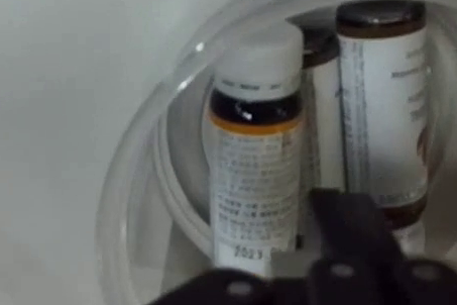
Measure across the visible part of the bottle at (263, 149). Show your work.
True size ≈ 2.5 cm
Edge pixels: (205, 149), (302, 149)
Apparent size = 302 - 205 = 97 px
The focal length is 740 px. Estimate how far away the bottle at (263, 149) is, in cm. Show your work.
Depth = focal length × true size / apparent size = 740 × 2.5 / 97 = 19.1 cm
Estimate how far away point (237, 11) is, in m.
0.21
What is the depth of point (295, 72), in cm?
17.9
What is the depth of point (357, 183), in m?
0.21
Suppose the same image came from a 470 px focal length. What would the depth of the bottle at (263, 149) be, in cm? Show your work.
Depth = focal length × true size / apparent size = 470 × 2.5 / 97 = 12.1 cm
